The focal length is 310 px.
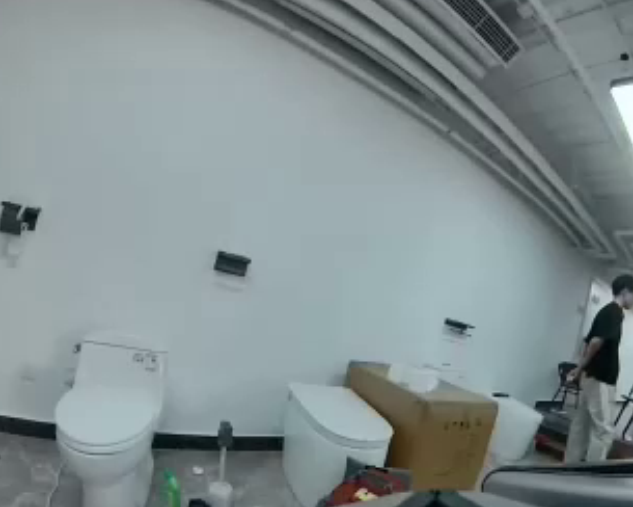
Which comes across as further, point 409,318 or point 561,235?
point 561,235

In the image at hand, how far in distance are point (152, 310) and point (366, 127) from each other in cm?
164.7

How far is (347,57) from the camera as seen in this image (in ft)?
6.68

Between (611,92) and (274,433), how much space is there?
282.4 cm

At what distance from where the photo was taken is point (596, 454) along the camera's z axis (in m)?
1.29

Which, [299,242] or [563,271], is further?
[563,271]

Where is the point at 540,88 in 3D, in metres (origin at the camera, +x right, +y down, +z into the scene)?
(1.467, -1.309, 1.866)

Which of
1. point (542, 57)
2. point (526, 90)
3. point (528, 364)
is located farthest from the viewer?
point (528, 364)

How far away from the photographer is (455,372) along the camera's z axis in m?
2.04

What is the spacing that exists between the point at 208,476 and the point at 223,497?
29.6 cm

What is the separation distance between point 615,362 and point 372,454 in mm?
2029

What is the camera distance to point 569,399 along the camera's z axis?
9.465 feet

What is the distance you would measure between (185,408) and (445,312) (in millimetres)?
1901

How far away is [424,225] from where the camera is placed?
2.26 meters

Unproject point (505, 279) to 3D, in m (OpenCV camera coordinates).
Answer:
(1.738, 0.178, 2.596)

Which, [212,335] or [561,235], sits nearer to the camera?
[212,335]

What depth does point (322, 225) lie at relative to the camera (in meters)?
1.98

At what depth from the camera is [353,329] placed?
201.2 cm

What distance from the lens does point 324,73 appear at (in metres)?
2.03

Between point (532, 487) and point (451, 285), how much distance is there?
8.089ft

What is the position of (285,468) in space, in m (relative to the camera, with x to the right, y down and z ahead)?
(-0.235, 1.102, 1.468)

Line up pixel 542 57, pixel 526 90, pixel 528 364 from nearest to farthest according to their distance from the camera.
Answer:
pixel 542 57, pixel 526 90, pixel 528 364

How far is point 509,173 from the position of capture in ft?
8.12
